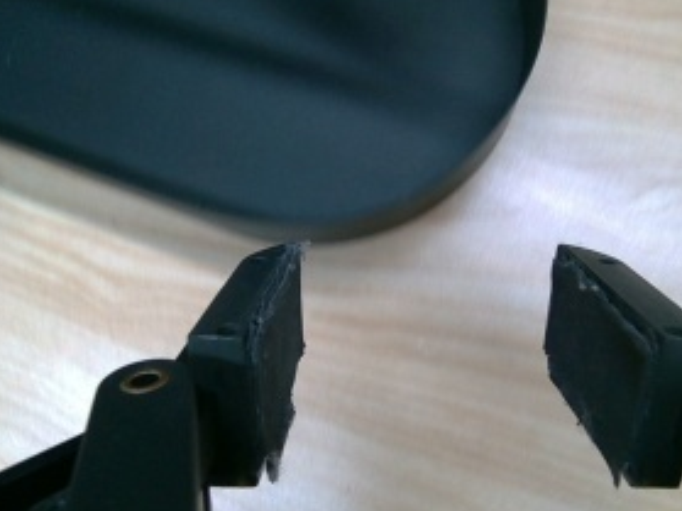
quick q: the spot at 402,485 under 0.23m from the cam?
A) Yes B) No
A
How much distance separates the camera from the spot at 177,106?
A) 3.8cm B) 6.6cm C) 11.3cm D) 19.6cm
D
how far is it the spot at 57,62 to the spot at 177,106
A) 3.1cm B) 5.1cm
B
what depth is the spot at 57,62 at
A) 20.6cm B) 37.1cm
A
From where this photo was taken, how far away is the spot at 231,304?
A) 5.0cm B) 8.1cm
B
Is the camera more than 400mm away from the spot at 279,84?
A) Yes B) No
B
